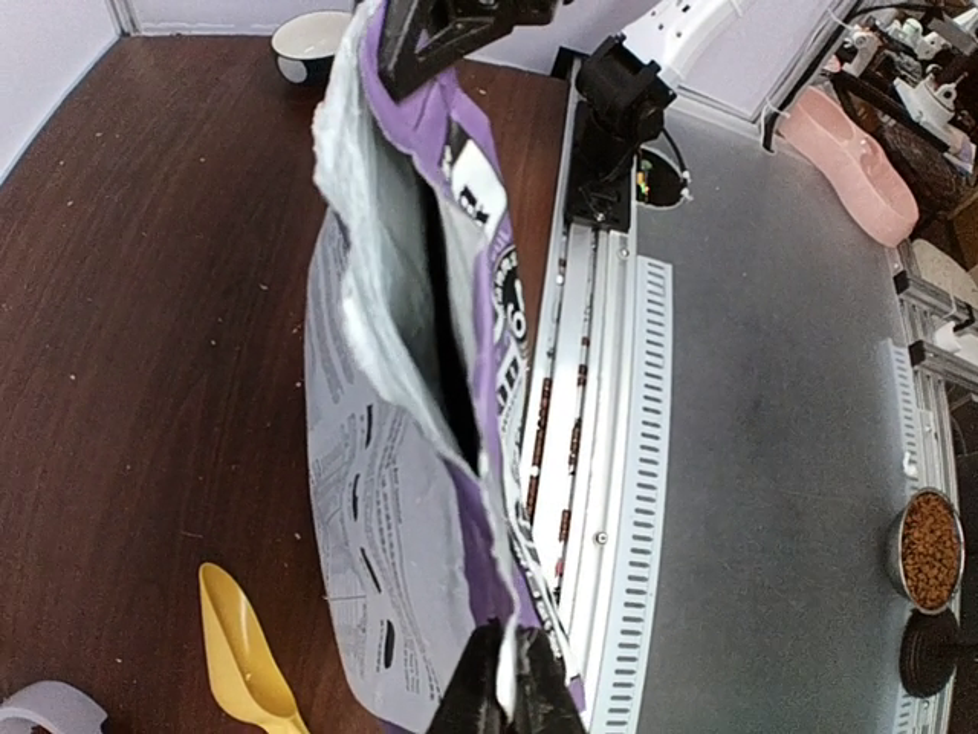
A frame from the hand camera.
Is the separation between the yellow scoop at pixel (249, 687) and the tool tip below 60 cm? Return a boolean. true
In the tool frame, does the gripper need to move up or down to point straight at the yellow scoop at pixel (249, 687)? down
